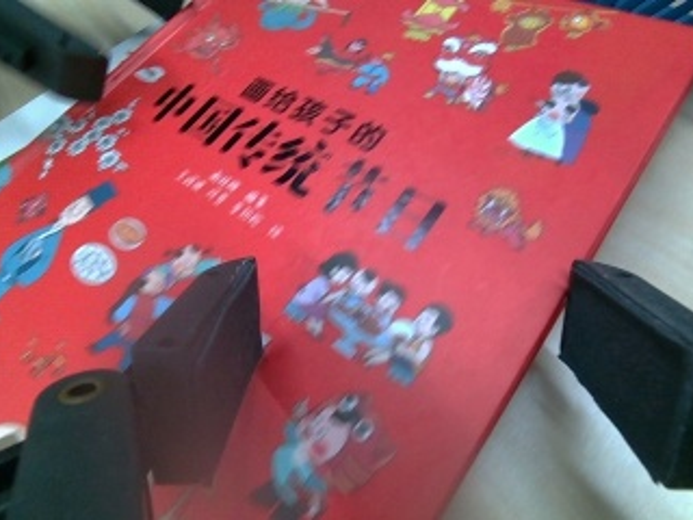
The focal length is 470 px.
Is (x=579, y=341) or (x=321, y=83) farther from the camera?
(x=321, y=83)

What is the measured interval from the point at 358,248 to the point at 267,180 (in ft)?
0.122

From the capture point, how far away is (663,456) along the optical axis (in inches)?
2.58

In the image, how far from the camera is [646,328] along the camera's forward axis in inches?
2.68

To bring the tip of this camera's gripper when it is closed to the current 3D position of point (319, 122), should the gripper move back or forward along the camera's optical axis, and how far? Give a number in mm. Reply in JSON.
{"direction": "forward", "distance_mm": 22}

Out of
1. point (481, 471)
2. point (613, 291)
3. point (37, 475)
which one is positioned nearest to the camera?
point (37, 475)

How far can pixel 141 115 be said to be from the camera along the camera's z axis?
0.162 metres

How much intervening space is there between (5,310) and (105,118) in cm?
7.7

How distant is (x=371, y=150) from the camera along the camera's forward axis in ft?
0.397

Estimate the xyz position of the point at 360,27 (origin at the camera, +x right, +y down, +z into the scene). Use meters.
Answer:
(0.005, -0.079, 0.159)

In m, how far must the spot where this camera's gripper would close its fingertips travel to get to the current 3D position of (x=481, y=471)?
0.047

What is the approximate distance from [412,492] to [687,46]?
12.4 cm

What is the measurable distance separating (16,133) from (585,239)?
0.731ft

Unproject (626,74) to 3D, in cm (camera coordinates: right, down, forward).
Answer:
(7.0, -4.6, 11.3)

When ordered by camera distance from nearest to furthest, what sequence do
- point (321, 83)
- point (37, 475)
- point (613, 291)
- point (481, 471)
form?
point (37, 475), point (613, 291), point (481, 471), point (321, 83)

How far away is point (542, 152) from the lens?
0.105 metres

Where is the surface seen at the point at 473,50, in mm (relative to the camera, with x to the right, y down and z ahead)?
(37, -61, 136)

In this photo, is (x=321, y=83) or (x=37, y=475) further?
(x=321, y=83)

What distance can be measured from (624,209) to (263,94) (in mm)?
116

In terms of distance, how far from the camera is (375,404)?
0.283 feet

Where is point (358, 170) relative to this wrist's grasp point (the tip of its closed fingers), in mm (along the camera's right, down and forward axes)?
(-11, -31, 6)

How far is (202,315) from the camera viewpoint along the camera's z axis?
0.241ft

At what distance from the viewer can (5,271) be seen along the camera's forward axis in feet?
0.433

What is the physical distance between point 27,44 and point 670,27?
0.591ft

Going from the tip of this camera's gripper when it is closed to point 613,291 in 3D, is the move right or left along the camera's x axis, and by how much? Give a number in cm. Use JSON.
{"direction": "right", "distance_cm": 3.1}

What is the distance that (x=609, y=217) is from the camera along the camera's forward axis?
9.3 cm

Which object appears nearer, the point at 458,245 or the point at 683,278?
the point at 458,245
